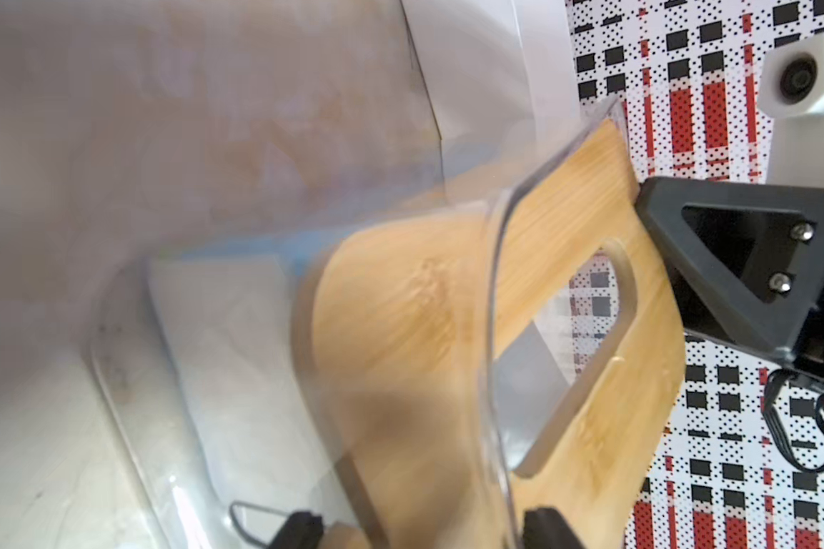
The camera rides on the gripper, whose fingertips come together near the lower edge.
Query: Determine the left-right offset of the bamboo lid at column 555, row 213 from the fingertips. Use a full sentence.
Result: The left/right gap between the gripper fingers and the bamboo lid at column 555, row 213 measures 0.041 m right.
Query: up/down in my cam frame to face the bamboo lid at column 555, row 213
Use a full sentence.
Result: Aiming the end effector at the bamboo lid at column 555, row 213 requires, in the camera image, a move up.
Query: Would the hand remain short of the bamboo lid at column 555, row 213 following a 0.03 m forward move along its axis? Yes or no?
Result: yes
